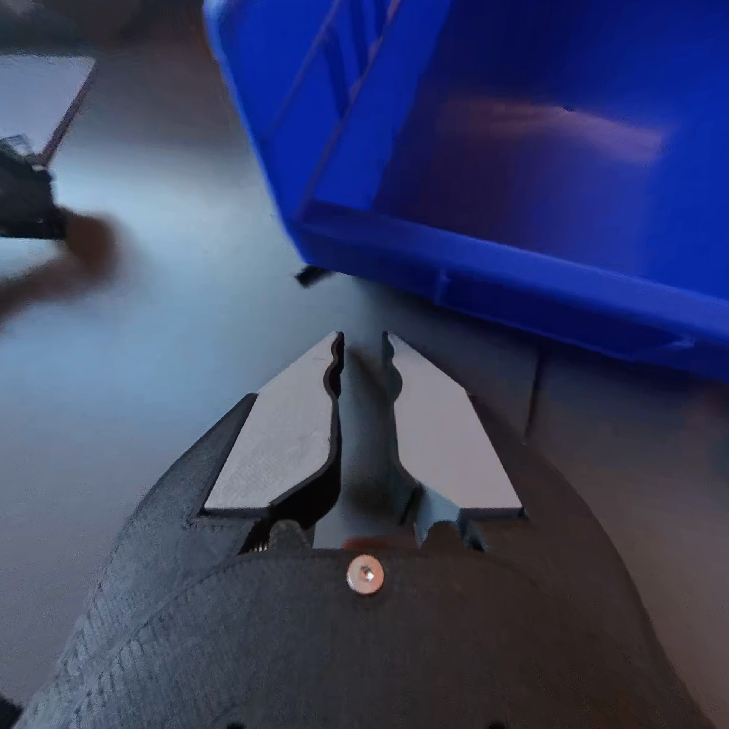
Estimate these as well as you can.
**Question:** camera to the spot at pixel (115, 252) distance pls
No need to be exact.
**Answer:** approximately 19 cm

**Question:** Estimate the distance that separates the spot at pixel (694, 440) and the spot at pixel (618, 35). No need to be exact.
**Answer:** approximately 24 cm

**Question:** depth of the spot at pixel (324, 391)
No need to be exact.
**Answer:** approximately 10 cm

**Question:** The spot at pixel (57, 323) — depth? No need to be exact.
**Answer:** approximately 18 cm

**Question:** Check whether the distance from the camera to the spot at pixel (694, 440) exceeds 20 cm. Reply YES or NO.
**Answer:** NO

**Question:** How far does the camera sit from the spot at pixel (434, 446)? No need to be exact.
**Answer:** approximately 8 cm

